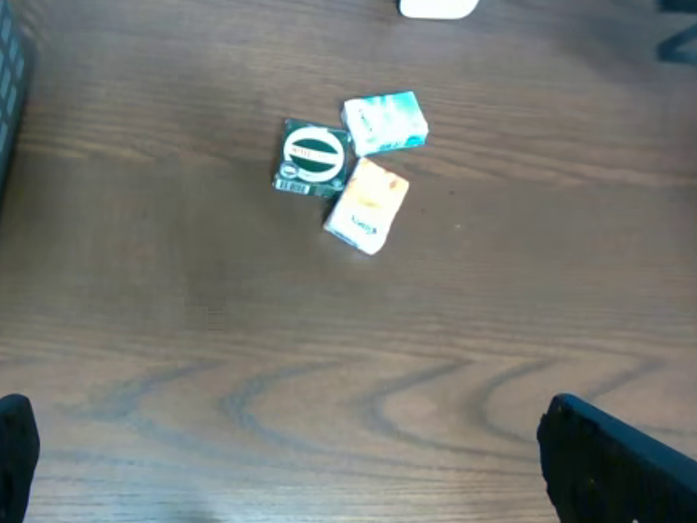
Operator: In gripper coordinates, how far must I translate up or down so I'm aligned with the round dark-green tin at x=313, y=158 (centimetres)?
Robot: 6.9 down
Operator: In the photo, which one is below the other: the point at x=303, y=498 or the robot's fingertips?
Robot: the point at x=303, y=498
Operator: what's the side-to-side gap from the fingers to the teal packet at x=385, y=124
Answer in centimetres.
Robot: 9.4 right
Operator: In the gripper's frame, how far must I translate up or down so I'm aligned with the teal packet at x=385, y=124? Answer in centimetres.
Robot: 4.5 down
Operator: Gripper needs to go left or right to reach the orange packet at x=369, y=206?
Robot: right
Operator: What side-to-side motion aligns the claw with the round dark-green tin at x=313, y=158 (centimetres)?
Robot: 2.5 right
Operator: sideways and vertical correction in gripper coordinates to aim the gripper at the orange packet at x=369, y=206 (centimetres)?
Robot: 7.4 right / 10.3 down
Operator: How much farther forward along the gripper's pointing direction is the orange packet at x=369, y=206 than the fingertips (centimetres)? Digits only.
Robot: 35.9
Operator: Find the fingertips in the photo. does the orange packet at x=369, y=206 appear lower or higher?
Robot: higher
